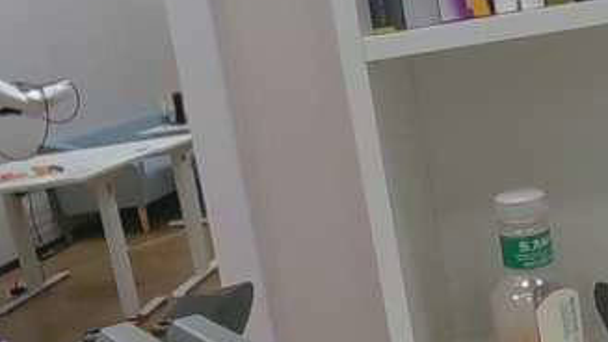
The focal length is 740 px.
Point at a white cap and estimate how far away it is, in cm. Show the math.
Pixel: (523, 203)
Endpoints: (495, 205), (547, 205)
Span in the image = 547 - 495 = 52 px
Physical span ≈ 4.1 cm
Depth = focal length · physical span / span in the image = 740 · 4.1 / 52 = 58.3 cm
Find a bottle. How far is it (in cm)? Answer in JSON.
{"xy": [536, 309], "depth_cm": 56.3}
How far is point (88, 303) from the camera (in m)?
3.675
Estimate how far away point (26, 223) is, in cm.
395.0
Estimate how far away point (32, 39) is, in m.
5.056
